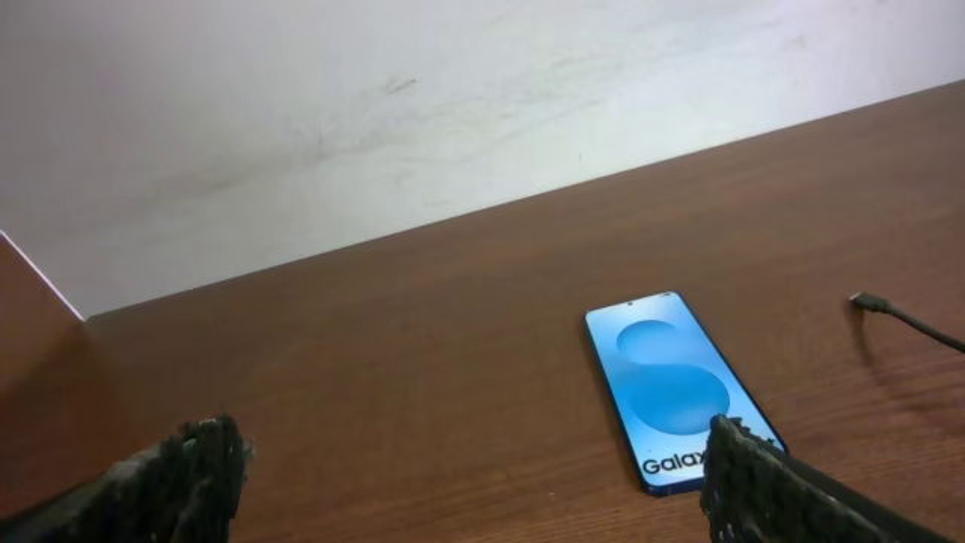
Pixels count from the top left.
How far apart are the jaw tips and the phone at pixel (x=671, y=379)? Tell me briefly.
From the fingertips, the distance to the phone at pixel (x=671, y=379) comes to 9.6 in.
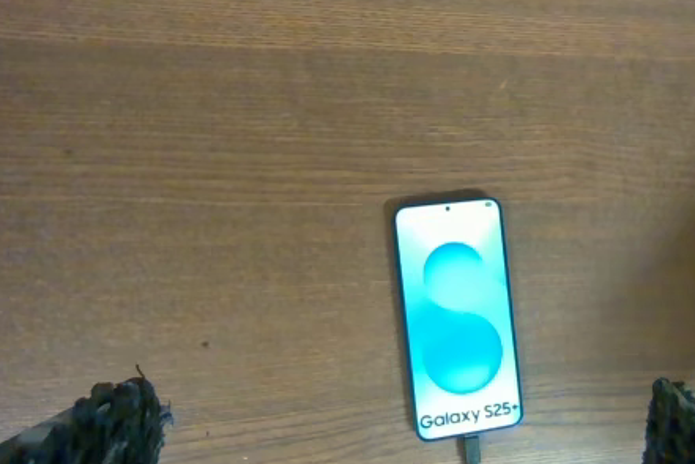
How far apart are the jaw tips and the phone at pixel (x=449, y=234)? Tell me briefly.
From the fingertips, the distance to the phone at pixel (x=449, y=234) comes to 10.0 in.
